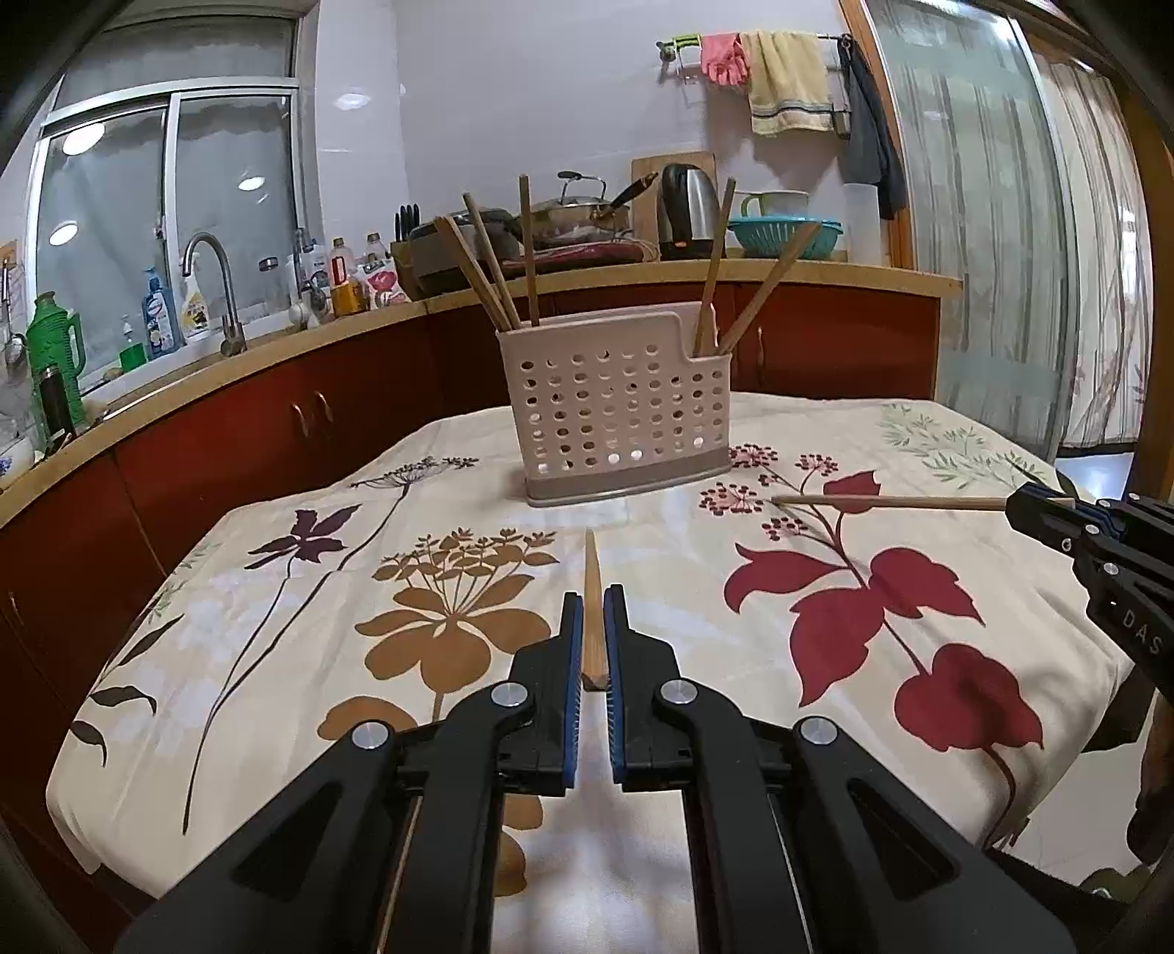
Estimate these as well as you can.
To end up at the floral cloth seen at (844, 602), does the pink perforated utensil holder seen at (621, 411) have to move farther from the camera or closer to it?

closer

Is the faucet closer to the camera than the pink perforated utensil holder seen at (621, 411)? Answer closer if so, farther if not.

farther

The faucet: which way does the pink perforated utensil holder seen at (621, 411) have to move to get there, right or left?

left

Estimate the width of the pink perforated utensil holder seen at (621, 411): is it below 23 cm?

yep

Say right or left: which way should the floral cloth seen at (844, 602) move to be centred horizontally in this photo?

left

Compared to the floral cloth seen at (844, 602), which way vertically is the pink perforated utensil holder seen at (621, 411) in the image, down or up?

up

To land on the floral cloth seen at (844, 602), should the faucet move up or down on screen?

down

